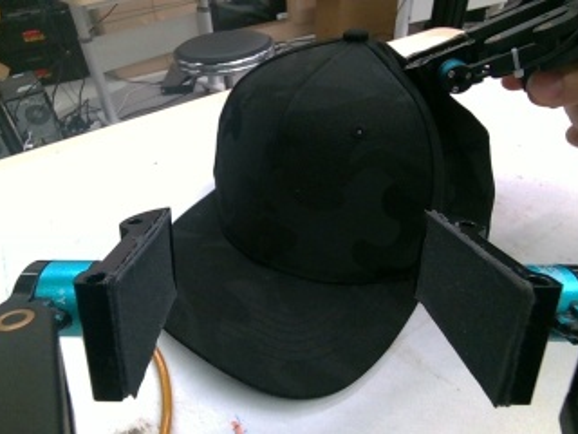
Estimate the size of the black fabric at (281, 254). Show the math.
Real size ≈ 18.9 cm
Opposite edges: (202, 355), (414, 86)
Size in pixels = sqrt((414 - 202)^2 + (355 - 86)^2) = 342 px
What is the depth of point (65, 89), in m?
2.301
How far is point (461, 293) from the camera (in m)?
0.086
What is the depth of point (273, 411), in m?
0.195
